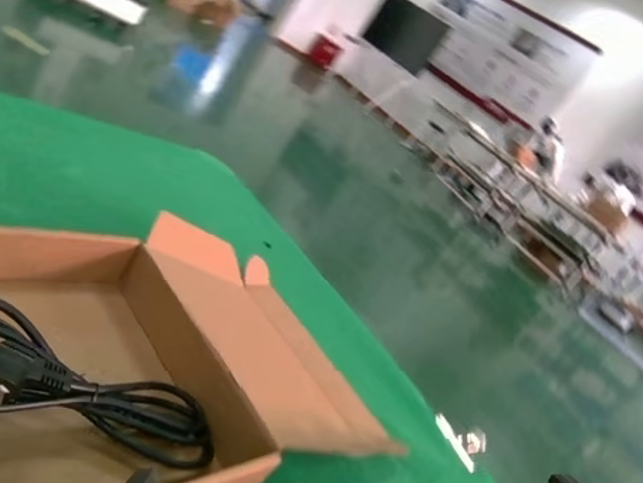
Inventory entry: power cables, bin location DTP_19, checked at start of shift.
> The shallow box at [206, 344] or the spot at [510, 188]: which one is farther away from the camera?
spot at [510, 188]
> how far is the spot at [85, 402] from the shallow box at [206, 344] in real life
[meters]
0.11
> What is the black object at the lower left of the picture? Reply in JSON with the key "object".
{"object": "coiled cable"}
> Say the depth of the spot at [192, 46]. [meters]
4.62
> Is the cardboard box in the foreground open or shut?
The cardboard box is open, with its flap folded outward.
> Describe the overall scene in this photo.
A cardboard container holding a black cable sits on a bright green surface in the foreground. Behind it is a large indoor room with a shiny green floor, and cluttered tables stand near a white wall on the right. The view is tilted, and the background is blurry.
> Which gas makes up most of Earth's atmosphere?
Nitrogen makes up most of Earth's atmosphere.
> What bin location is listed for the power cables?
The power cables are listed at bin location DTP_19.
